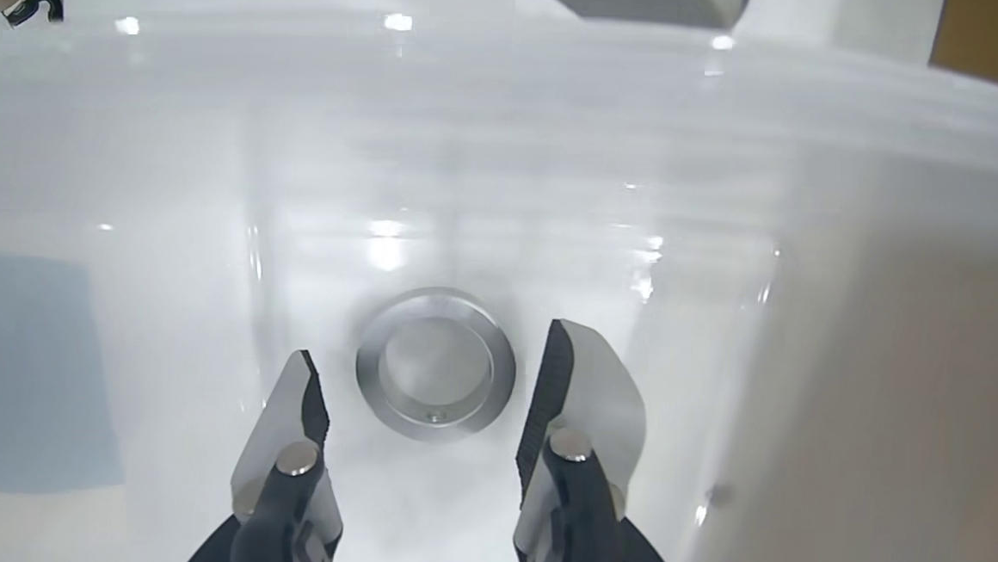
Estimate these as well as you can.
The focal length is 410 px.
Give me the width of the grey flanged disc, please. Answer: 5.1 centimetres
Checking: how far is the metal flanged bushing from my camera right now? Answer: 14.0 centimetres
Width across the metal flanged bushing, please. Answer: 5.0 centimetres
